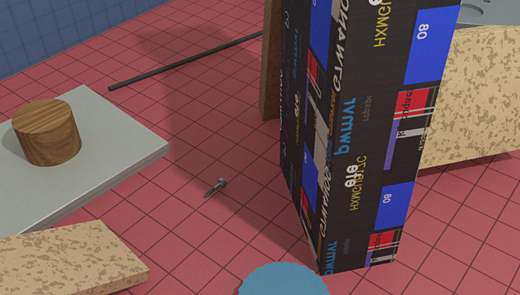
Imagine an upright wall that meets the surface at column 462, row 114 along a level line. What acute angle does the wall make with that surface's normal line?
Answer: Roughly 65 deg
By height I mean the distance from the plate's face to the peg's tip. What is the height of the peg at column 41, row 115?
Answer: Roughly 1.2in
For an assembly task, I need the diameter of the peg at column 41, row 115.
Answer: Roughly 1.6in
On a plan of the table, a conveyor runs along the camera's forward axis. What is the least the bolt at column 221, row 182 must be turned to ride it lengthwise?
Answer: Roughly 42 deg
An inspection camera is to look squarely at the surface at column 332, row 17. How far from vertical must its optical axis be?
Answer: Roughly 90 deg
